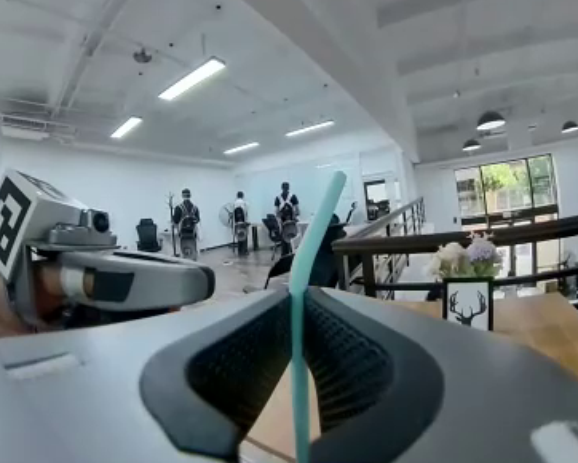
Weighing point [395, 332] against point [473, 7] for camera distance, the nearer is point [395, 332].
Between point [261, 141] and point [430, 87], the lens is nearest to point [430, 87].
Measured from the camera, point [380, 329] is 0.08 m away.
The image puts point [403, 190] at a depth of 5.14 m.
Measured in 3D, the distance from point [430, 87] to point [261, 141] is 4.48 m.
